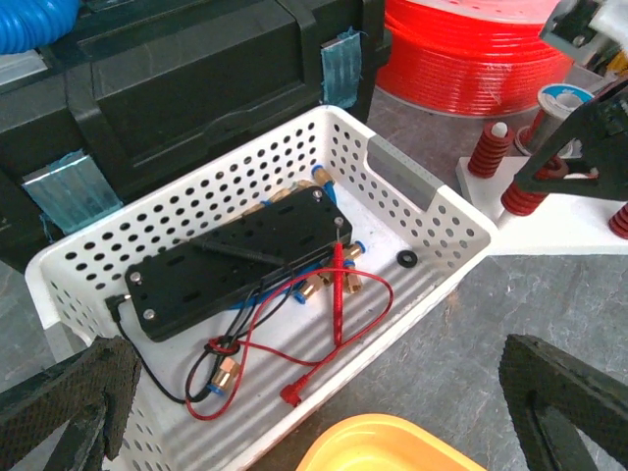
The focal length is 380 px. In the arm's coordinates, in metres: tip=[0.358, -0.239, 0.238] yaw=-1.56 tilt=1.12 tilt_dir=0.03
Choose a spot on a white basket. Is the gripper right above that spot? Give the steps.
White basket: at (432, 210)
Spot straight below the gripper: below the picture
Gap right in the picture ≈ 0.088 m
Gap up in the picture ≈ 0.194 m
Picture right, in the arm's axes = (cos(yaw), sin(yaw)) = (cos(-1.56), sin(-1.56)) = (0.011, -1.000)
Picture up, in the arm's axes = (-sin(yaw), cos(yaw)) = (1.000, 0.011)
Move = gap right × picture right + gap up × picture up = 0.088 × (0.011, -1.000) + 0.194 × (1.000, 0.011) = (0.195, -0.086) m
Target = tip + move = (0.358, -0.239) + (0.195, -0.086) = (0.553, -0.325) m
Distance to move = √(0.195² + (-0.086)²) = 0.213 m
Lined up (within 0.02 m)? 0.213 ≥ 0.02, so no
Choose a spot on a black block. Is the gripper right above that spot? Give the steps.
Black block: at (236, 259)
Spot straight below the gripper: below the picture
Gap right in the picture ≈ -0.085 m
Gap up in the picture ≈ 0.166 m
Picture right, in the arm's axes = (cos(yaw), sin(yaw)) = (cos(-1.56), sin(-1.56)) = (0.011, -1.000)
Picture up, in the arm's axes = (-sin(yaw), cos(yaw)) = (1.000, 0.011)
Move = gap right × picture right + gap up × picture up = -0.085 × (0.011, -1.000) + 0.166 × (1.000, 0.011) = (0.165, 0.087) m
Target = tip + move = (0.358, -0.239) + (0.165, 0.087) = (0.523, -0.152) m
Distance to move = √(0.165² + 0.087²) = 0.187 m
Lined up (within 0.02 m)? 0.187 ≥ 0.02, so no
